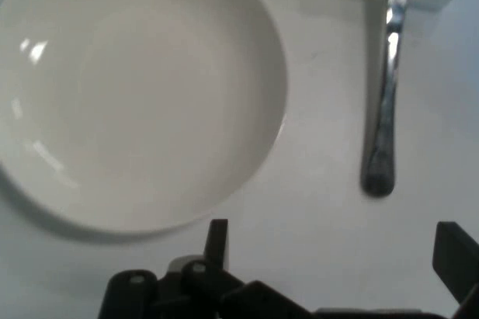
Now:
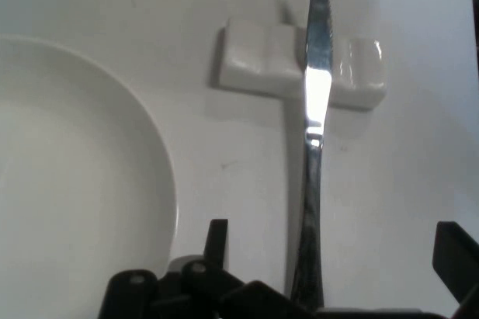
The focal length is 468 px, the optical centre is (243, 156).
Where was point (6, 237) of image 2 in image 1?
[153, 102]
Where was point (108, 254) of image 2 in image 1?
[231, 118]
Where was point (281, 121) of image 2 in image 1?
[364, 18]
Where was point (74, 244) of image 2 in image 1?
[204, 109]
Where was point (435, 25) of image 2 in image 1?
out of view
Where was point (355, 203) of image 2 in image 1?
[424, 89]
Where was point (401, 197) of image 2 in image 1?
[464, 85]
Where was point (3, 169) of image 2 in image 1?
[145, 50]
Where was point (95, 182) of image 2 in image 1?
[217, 62]
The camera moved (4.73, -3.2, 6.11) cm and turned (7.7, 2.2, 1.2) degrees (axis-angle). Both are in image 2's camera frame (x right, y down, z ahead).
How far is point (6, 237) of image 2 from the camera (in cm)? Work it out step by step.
Same point in image 1: (153, 102)
Lens distortion: small
Corrected for the turn = (153, 102) rotated by (-7.7, -2.2, -1.2) degrees = (134, 167)
Parallax in x = 134 - 6 = 128 px
Pixels from centre = 134 - 243 = -109 px
Depth = (focal length * move right - pixels from centre * move ahead) / parallax = (468 * 4.73 - (-109) * 6.11) / 128 = (2213.64 - (-665.99)) / 128 = 2879.63 / 128 = 22.5 cm
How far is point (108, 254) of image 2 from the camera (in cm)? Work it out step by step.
Same point in image 1: (231, 118)
Lens distortion: small
Corrected for the turn = (231, 118) rotated by (-7.7, -2.2, -1.2) degrees = (213, 181)
Parallax in x = 213 - 108 = 105 px
Pixels from centre = 213 - 243 = -30 px
Depth = (focal length * move right - pixels from centre * move ahead) / parallax = (468 * 4.73 - (-30) * 6.11) / 105 = (2213.64 - (-183.3)) / 105 = 2396.94 / 105 = 22.8 cm
